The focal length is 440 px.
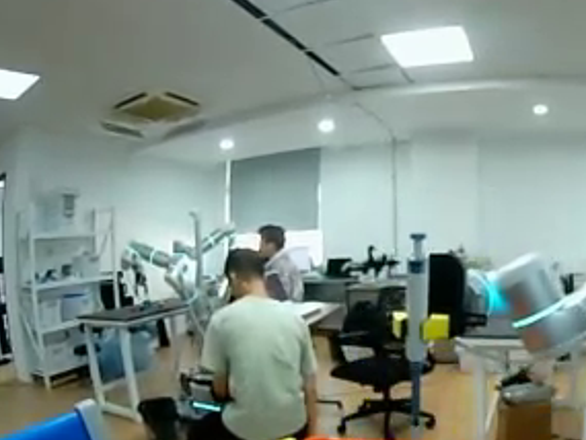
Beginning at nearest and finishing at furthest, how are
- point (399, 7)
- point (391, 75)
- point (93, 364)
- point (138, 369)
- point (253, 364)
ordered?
point (253, 364) < point (399, 7) < point (93, 364) < point (391, 75) < point (138, 369)

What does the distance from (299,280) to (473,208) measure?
2.66 metres

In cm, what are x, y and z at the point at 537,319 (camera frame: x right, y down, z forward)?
(36.6, 15.0, 57.3)

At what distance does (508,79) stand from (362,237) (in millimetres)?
2885

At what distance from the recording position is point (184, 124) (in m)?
4.93

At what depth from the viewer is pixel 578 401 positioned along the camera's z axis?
2.33 meters

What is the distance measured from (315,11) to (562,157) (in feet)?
12.12

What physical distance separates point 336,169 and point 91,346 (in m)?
3.90

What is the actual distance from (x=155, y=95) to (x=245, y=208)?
9.658 ft

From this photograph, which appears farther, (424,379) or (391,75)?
(391,75)

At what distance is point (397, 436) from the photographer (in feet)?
7.47

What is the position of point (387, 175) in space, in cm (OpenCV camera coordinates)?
(120.5, -57.7, 556.8)

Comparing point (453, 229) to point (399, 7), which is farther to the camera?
point (453, 229)

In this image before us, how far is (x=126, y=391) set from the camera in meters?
3.58

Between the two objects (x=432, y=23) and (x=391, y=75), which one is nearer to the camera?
(x=432, y=23)

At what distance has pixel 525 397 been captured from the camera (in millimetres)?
1904

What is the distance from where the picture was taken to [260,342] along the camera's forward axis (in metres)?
1.67

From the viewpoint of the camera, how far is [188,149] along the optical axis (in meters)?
5.73

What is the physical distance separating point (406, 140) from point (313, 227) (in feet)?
5.56

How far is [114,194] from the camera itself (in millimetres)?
5181

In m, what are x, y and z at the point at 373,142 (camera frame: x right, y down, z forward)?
(1.020, -1.025, 5.688)

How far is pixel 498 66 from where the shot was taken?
10.735 feet

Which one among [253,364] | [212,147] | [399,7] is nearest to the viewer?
[253,364]
